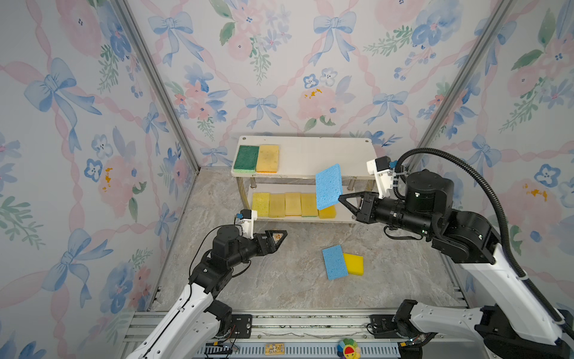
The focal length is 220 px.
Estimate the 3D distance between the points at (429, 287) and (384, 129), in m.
0.71
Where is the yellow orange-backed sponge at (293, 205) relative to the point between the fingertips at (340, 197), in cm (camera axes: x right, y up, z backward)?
-11.4, -4.6, -41.5
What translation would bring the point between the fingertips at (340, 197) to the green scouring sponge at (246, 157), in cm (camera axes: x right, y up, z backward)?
-27.2, 12.9, -19.0
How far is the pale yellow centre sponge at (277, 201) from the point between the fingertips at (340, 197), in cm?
47.1
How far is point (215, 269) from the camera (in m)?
0.57
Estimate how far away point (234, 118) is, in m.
1.04
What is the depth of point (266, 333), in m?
0.74
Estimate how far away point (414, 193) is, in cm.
38.4
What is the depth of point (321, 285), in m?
0.84
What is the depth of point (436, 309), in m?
0.60
